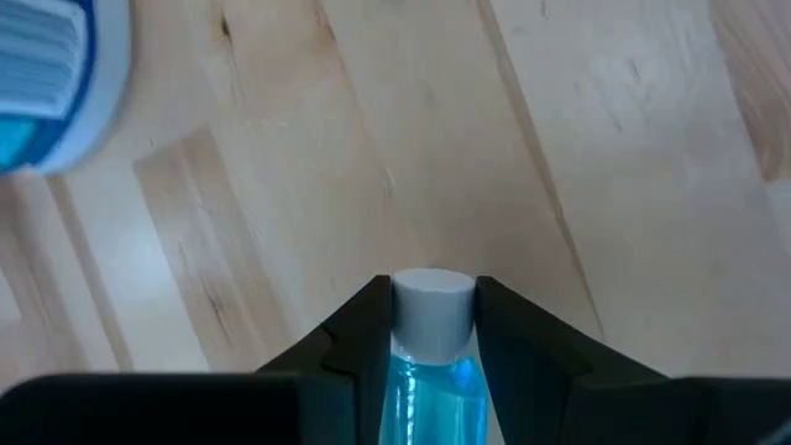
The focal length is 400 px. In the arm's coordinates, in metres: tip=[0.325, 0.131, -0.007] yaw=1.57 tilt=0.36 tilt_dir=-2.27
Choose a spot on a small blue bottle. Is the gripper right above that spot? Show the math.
Small blue bottle: at (431, 359)
Spot straight below the gripper: (434, 291)
Error right in the image: about 0.002 m
Error up in the image: about -0.012 m
Image right, in the arm's axes = (cos(yaw), sin(yaw)) = (cos(1.57), sin(1.57)) = (0.001, 1.000)
Image up, in the arm's axes = (-sin(yaw), cos(yaw)) = (-1.000, 0.001)
Move = error right * image right + error up * image up = 0.002 * (0.001, 1.000) + (-0.012) * (-1.000, 0.001) = (0.012, 0.002) m
Target = tip + move = (0.325, 0.131) + (0.012, 0.002) = (0.337, 0.133) m
Length of the move = sqrt(0.012^2 + 0.002^2) = 0.012 m
Lined up (within 0.02 m)? 0.012 < 0.02, so yes
